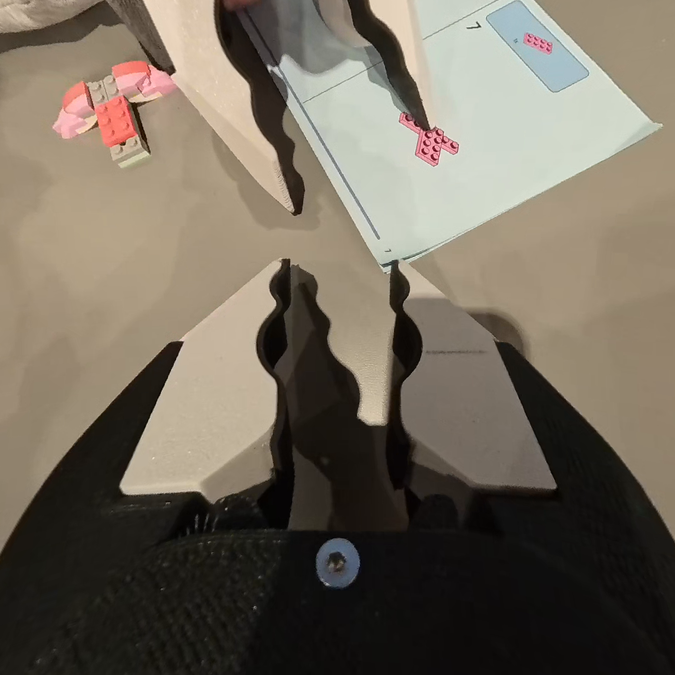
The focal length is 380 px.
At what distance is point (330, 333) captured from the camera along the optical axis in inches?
6.05

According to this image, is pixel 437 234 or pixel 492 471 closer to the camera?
pixel 492 471

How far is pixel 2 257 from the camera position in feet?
0.611

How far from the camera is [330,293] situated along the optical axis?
156 millimetres

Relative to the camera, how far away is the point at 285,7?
0.608 ft

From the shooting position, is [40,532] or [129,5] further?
[129,5]

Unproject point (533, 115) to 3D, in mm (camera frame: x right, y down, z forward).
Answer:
(85, -96, 154)

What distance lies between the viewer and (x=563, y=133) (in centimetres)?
15.1

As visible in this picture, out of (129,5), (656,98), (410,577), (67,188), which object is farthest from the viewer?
(67,188)

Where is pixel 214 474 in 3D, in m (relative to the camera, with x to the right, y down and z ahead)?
(-0.021, 0.023, 0.068)

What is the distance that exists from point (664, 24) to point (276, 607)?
0.817 ft

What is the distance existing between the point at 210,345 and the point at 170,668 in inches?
2.37

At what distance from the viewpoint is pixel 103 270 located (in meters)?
0.176

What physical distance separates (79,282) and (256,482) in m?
0.155

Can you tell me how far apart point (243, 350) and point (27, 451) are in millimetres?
135

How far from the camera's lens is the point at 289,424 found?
14.7cm

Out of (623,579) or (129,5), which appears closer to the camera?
(623,579)

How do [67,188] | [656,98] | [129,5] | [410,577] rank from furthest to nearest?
1. [67,188]
2. [656,98]
3. [129,5]
4. [410,577]

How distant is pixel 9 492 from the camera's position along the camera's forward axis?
163 millimetres

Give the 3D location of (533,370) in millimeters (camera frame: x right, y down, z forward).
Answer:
(44, 7, 86)

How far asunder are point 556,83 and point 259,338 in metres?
0.170

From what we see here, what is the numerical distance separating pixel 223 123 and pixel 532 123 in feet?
0.419

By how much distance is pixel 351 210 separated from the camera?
0.161m
